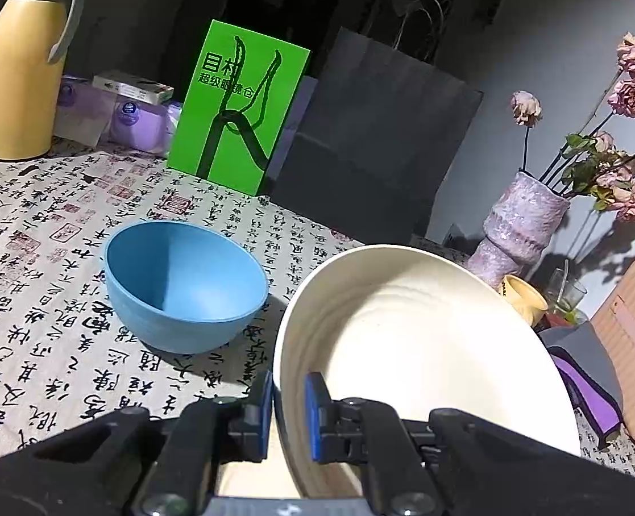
What distance is the surface at (110, 62) from the camera at? Reply in plain English.
Depth: 97.6 inches.

how far away is the surface at (584, 420) from the camera in this shot
Reply in plain English.
Approximately 21.4 inches.

Quick one: depth of the surface at (565, 248)? Reply in plain English.
Around 42.7 inches.

Which is further off, the surface at (34, 231) or the surface at (376, 361)? Reply in plain English.
I'd go with the surface at (34, 231).

